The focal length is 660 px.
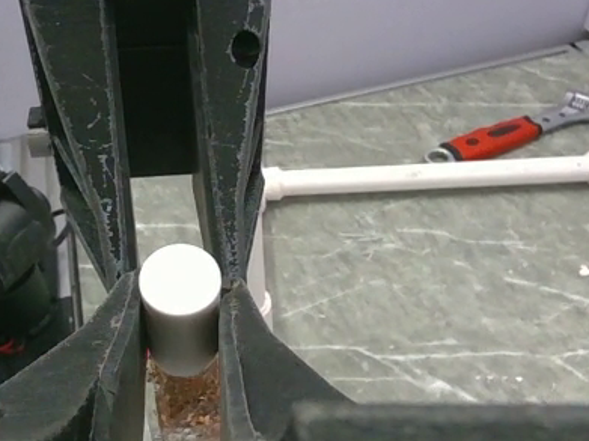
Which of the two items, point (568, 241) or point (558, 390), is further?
point (568, 241)

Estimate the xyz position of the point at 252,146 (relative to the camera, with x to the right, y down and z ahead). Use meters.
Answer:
(-0.011, -0.019, 0.169)

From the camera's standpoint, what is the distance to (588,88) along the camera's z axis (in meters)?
0.811

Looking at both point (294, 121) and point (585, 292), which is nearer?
point (585, 292)

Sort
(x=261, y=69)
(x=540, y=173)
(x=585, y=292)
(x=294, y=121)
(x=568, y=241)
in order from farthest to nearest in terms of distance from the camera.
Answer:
(x=294, y=121)
(x=540, y=173)
(x=568, y=241)
(x=585, y=292)
(x=261, y=69)

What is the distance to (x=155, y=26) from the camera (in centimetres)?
16.9

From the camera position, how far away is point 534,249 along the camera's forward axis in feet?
2.038

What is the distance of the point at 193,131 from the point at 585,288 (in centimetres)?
49.7

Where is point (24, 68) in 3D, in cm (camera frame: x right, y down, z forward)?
(-30.9, -17.5, 71.2)

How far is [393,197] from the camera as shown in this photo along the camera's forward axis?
67.7 centimetres

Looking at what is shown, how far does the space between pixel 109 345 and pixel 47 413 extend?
27 mm

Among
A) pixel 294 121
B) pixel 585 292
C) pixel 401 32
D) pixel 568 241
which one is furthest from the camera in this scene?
pixel 401 32

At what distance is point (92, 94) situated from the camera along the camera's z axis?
156 millimetres

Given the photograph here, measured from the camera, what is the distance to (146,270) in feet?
0.416

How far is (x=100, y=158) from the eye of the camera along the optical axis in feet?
0.514

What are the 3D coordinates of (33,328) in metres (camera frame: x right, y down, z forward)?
(-0.221, 0.092, 0.532)

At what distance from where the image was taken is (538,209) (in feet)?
2.164

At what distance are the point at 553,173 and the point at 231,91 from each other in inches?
22.49

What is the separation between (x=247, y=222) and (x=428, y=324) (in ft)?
1.374

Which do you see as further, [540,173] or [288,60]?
[288,60]

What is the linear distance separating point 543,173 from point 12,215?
0.494m

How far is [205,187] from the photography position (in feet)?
0.543

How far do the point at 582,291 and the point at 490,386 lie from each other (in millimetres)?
133
